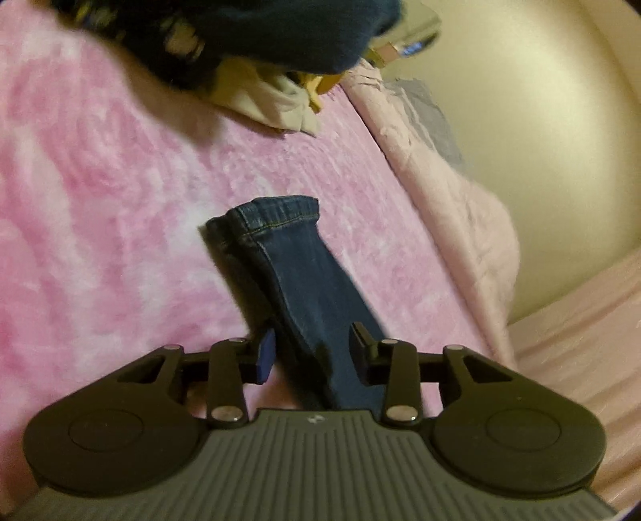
Say the depth of the jeans at <297, 289>.
Answer:
171 mm
Tell me if the spot at pixel <505, 37> is nearer to the camera than 3000 mm. True or false?
Answer:
true
From this vantage point, how far off is the pink blanket at <100, 200>?
Answer:
103 mm
